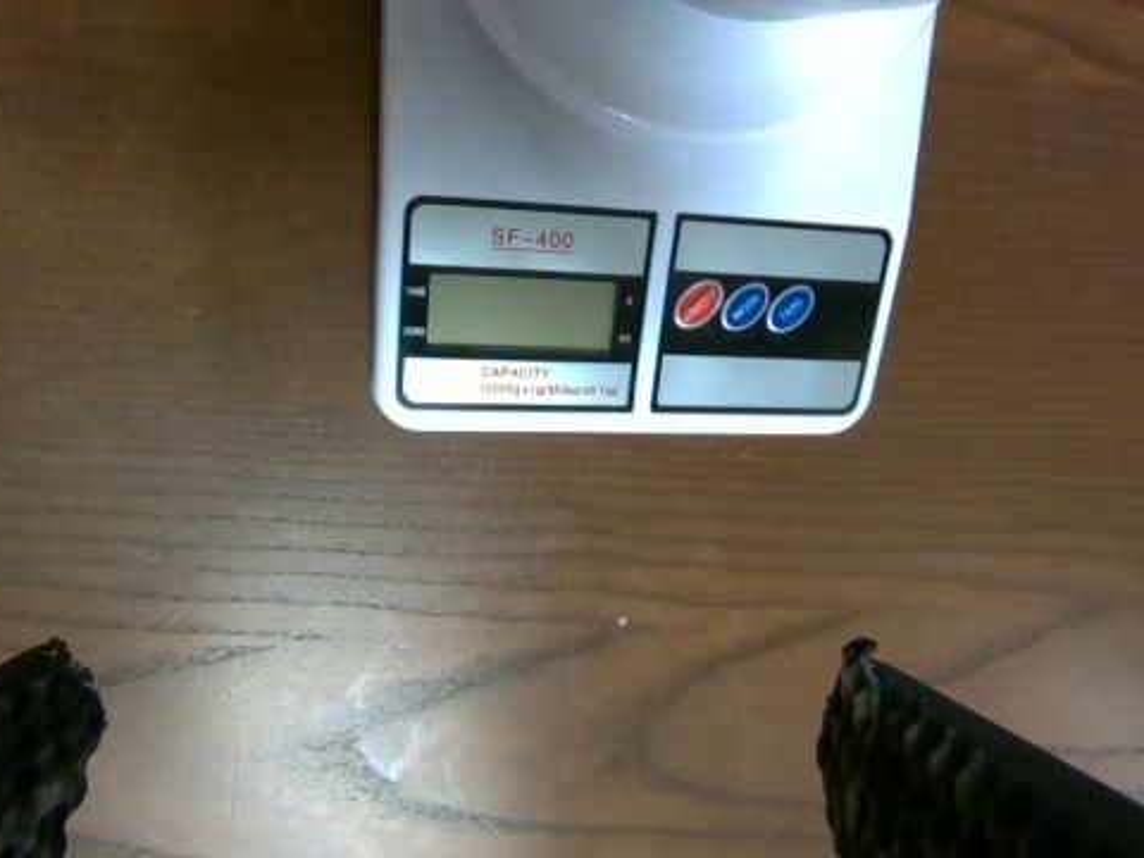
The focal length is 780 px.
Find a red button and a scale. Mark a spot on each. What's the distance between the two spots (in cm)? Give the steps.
Red button: pixel (701, 301), depth ≈ 21.8 cm
Scale: pixel (647, 151), depth ≈ 20.4 cm
Offset across the image ≈ 4.2 cm
Depth offset = 21.8 − 20.4 = 1.4 cm
Total distance = √(offset across the image² + depth offset²) = √(4.2² + 1.4²) = 4.4 cm
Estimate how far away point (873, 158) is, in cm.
21.6
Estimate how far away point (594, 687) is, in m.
0.26
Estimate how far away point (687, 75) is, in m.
0.19
